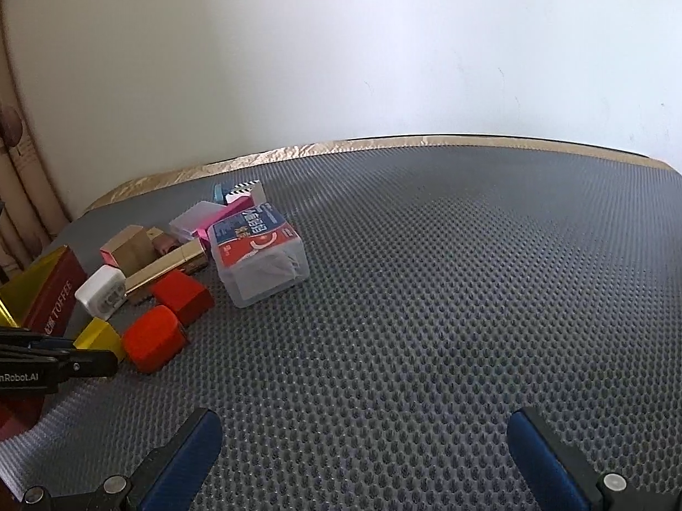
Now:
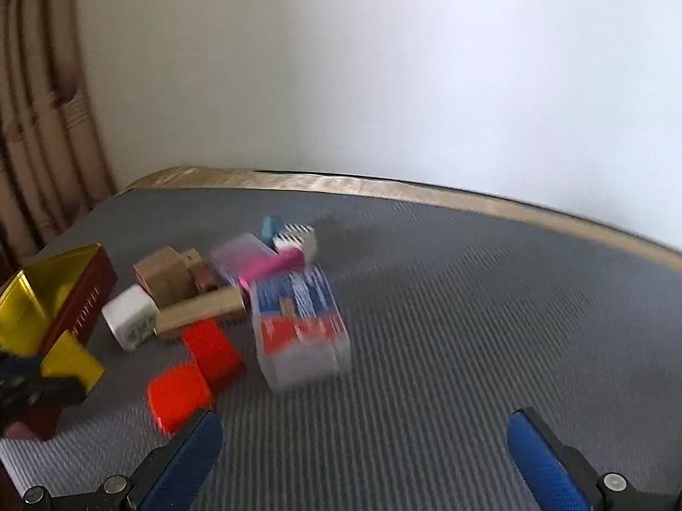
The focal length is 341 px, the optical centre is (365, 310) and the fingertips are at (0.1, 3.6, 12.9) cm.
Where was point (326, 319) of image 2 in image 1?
[279, 231]
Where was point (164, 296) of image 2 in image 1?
[131, 265]
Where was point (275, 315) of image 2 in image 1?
[231, 240]
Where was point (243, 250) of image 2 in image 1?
[199, 213]
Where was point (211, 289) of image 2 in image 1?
[173, 249]
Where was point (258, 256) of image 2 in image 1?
[212, 213]
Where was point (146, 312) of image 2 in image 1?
[115, 282]
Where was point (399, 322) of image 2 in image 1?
[351, 233]
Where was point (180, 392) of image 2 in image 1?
[154, 334]
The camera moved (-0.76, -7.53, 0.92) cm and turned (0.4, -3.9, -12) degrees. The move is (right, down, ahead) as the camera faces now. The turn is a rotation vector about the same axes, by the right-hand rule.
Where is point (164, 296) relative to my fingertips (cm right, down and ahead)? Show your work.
In image 1: (131, 265)
Lens distortion: too large to triangulate
Depth by eye ≈ 28.6 cm
Right of the camera ≈ -19.3 cm
Down from the camera ≈ -1.4 cm
From the fingertips = (right, down, depth) - fingertips = (-19.3, -1.4, 28.6) - (0.1, 3.6, 12.9) = (-19.4, -5.0, 15.7) cm
Would closing now pinch that exact spot? no
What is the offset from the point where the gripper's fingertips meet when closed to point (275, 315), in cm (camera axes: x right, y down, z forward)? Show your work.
In image 1: (231, 240)
Lens distortion: too large to triangulate
Depth by eye ≈ 23.9 cm
Right of the camera ≈ -6.5 cm
Down from the camera ≈ 0.4 cm
From the fingertips = (right, down, depth) - fingertips = (-6.5, 0.4, 23.9) - (0.1, 3.6, 12.9) = (-6.6, -3.2, 11.0) cm
Would closing now pinch that exact spot? no
